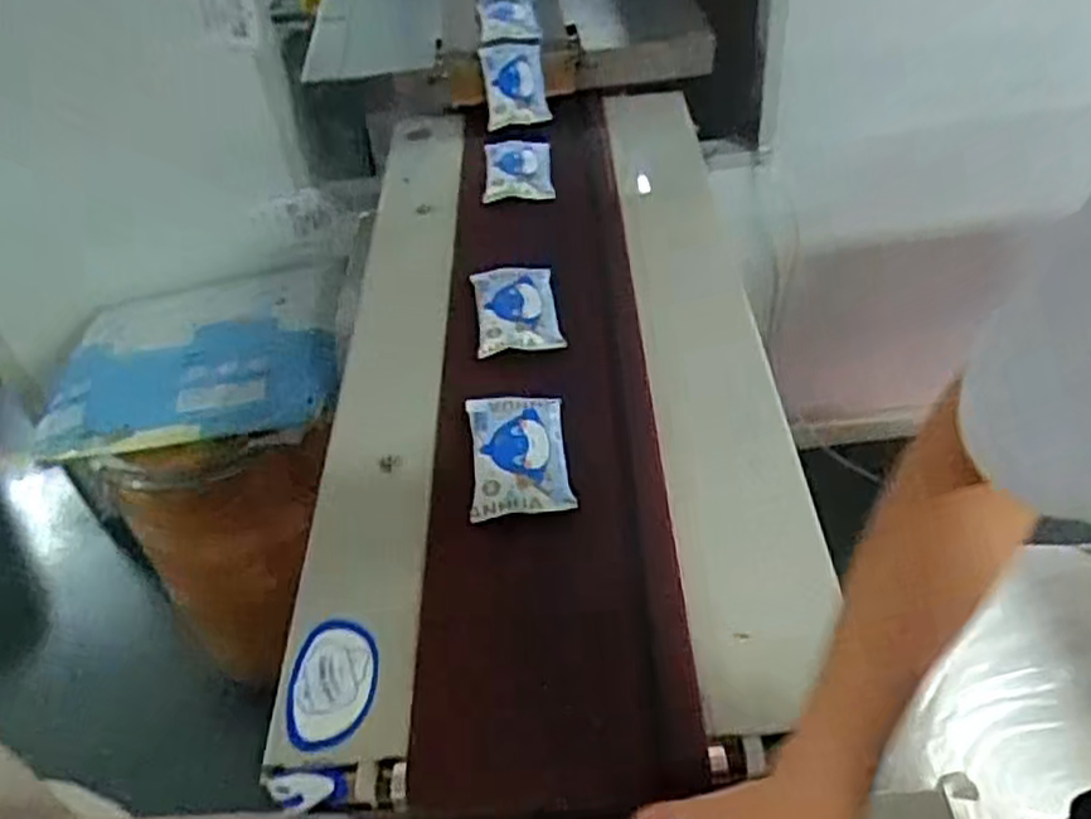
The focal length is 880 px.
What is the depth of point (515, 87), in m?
1.261
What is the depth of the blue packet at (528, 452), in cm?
77.7
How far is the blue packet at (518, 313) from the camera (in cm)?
92.4
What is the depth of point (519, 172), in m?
1.151
